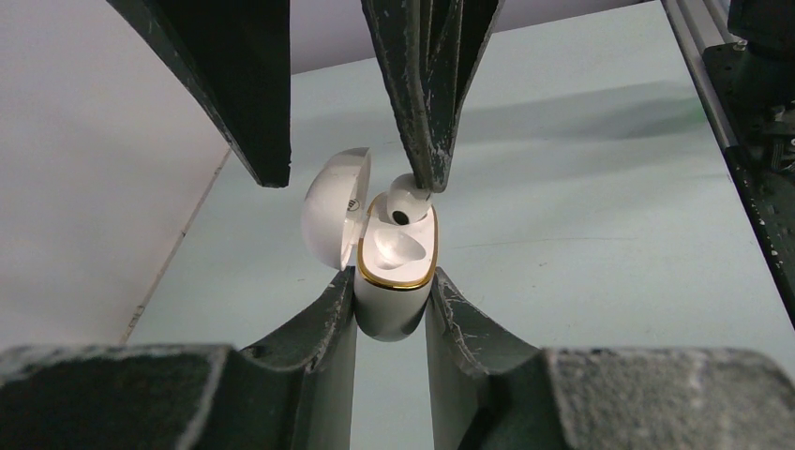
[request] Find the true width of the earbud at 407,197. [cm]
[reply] About 1.4cm
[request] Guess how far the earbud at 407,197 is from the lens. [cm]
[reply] About 12.7cm
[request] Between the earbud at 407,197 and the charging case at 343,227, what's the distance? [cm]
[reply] About 3.1cm
